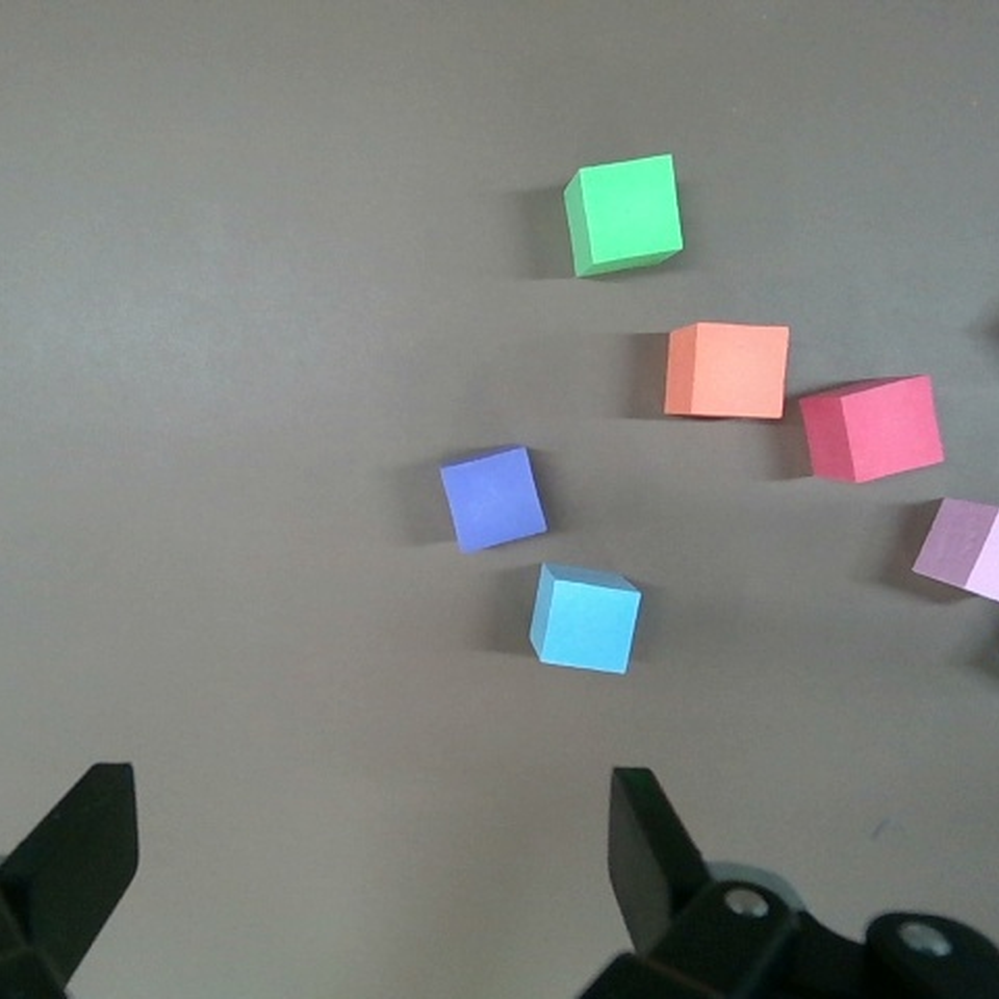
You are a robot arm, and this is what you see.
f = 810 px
Input: image from the wrist: is it up or down to get on the blue cube at (488, 488)
Use a full sentence.
Output: In the wrist camera frame, the gripper points at the blue cube at (488, 488) by going up.
Input: Do you need to move left to be aligned with the blue cube at (488, 488)? (Y/N)
Output: N
Input: In the approach direction, what's the distance between the fingertips and the blue block at (585, 619)? Use a full sentence.
Output: The fingertips would draw even with the blue block at (585, 619) after a forward move of 15.1 in.
Input: Looking at the image, is the blue block at (585, 619) situated on the gripper's left or right? Use a full sentence.
Output: The side of the gripper that the blue block at (585, 619) is on is the right.
Input: How far does the blue cube at (488, 488) lie from the point of view of this shot? Use a full sentence.
Output: The picture puts the blue cube at (488, 488) at a depth of 21.4 in.
